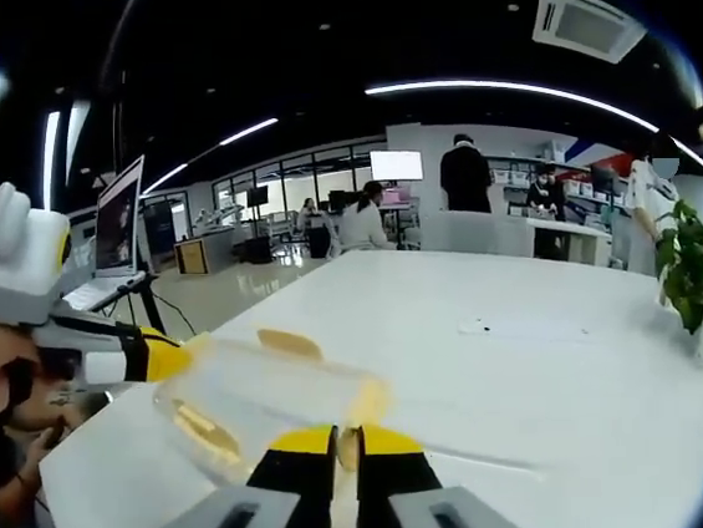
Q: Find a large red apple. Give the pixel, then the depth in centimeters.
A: I can't find the large red apple in this picture.
